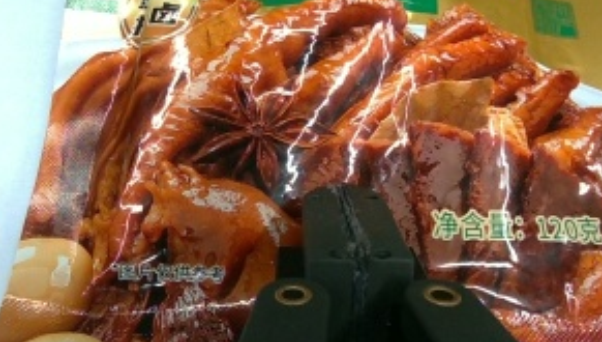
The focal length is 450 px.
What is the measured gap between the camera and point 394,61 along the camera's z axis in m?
0.12

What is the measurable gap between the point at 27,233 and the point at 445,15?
0.416 feet

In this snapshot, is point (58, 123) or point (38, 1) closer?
point (58, 123)

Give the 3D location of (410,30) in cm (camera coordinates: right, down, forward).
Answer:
(3.1, -3.9, 12.8)

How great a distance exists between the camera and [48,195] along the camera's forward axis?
114mm

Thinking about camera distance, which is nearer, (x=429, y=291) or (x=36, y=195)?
(x=429, y=291)

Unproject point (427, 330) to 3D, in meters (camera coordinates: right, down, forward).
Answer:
(0.018, 0.022, 0.062)

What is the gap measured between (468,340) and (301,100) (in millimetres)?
76

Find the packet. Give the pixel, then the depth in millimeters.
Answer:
[325, 102], 119 millimeters

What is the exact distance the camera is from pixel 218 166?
0.11 m

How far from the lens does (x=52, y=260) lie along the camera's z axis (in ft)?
0.35

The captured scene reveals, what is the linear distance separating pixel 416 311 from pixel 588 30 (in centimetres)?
11.7

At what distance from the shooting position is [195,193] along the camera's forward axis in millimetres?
110

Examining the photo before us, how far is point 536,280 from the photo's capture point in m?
0.11

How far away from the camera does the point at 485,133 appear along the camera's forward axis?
11.8 centimetres

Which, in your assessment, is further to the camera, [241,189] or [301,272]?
[241,189]

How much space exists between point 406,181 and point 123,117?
0.07 metres

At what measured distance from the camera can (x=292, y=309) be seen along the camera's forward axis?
66mm
